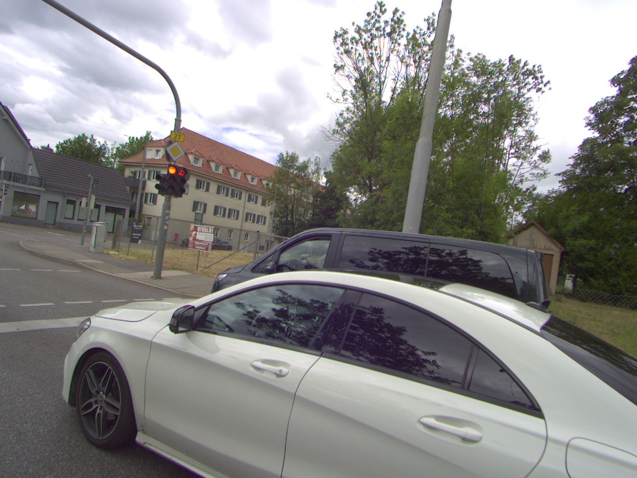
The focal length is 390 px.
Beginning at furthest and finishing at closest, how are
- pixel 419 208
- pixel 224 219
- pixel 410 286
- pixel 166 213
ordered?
pixel 224 219 → pixel 166 213 → pixel 419 208 → pixel 410 286

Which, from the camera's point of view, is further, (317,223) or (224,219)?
(224,219)

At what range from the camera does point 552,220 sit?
21852 mm

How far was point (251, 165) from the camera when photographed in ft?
215

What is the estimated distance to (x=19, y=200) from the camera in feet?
126

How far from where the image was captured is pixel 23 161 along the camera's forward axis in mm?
38436

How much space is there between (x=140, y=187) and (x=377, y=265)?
4744 cm

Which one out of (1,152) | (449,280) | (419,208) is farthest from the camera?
(1,152)

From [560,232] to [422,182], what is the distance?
15677mm

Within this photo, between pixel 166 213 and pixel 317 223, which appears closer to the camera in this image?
pixel 317 223

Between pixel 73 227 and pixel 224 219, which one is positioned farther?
pixel 224 219

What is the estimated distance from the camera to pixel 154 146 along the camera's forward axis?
50.9 meters

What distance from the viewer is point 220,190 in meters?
55.6

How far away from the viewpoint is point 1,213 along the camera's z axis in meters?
34.2

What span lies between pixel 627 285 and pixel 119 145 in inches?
2419

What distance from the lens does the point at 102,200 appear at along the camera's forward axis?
41163 millimetres

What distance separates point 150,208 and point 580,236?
45896 mm

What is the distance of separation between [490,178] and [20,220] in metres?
39.4

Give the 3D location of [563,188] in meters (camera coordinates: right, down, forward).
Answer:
(14.57, -2.88, 23.53)

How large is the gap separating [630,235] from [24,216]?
45.5m

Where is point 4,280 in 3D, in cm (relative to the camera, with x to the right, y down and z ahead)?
(-669, 86, 830)

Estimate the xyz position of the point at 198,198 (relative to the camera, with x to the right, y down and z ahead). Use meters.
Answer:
(-15.98, -5.15, 52.29)

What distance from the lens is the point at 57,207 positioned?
37.8 meters
